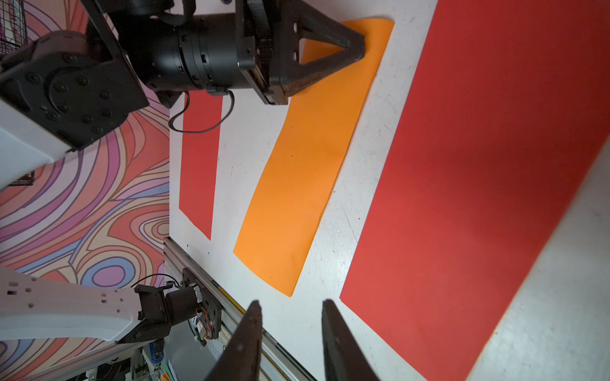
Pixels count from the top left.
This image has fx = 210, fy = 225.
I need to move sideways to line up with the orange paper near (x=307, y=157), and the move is 12 millimeters to the right.
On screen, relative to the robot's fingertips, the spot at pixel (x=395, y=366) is lower.
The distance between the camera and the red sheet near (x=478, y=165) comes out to 149 millimeters.
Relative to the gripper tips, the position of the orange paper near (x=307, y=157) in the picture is higher.
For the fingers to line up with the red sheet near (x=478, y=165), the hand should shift 127 millimeters to the right.
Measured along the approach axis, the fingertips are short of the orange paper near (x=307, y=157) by 187 millimeters.
